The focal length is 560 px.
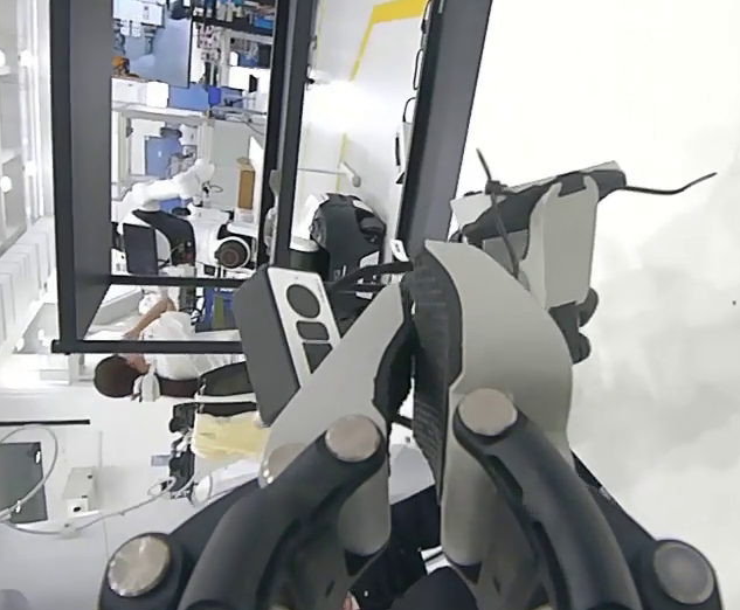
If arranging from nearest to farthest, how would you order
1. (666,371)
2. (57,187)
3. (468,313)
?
(468,313) → (666,371) → (57,187)

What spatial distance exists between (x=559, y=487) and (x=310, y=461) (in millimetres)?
35

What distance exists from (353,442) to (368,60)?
2.841 metres

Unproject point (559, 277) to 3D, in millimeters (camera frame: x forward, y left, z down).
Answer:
(184, -62, -8)

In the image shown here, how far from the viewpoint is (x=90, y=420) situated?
4.206 m

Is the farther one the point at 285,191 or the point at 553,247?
the point at 285,191

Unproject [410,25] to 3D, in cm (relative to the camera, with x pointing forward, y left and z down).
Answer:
(217.7, -14.9, -113.9)

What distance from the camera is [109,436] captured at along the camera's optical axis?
13.914ft

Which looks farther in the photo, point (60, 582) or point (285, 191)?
point (285, 191)

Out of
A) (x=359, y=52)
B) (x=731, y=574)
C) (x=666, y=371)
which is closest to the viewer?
(x=731, y=574)

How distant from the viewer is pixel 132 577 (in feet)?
0.248

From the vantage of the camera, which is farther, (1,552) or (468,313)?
(1,552)

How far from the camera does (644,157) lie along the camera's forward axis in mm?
341

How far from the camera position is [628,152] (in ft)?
1.165

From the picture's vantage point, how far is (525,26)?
1.555ft

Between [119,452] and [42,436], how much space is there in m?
0.510

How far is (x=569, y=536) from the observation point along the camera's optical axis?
0.228 ft

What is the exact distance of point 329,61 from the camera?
3363 millimetres

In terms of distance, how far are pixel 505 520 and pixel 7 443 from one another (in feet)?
15.790

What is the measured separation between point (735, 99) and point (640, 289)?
0.424 feet

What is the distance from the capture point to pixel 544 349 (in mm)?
93

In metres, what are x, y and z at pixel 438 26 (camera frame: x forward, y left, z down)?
(1.084, -0.132, -0.567)

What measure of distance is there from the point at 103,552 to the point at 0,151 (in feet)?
15.556
